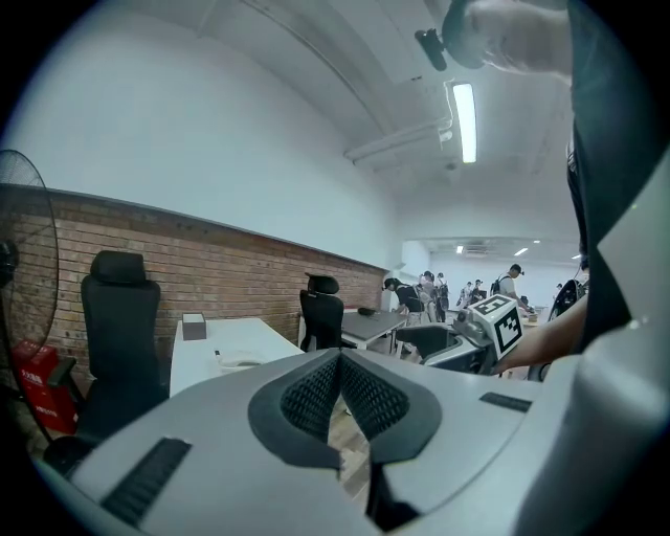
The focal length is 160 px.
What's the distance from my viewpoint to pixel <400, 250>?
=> 3.1 meters.
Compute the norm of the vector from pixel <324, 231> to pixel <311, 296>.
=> 0.8 meters.
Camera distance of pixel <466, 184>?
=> 2.4 meters.
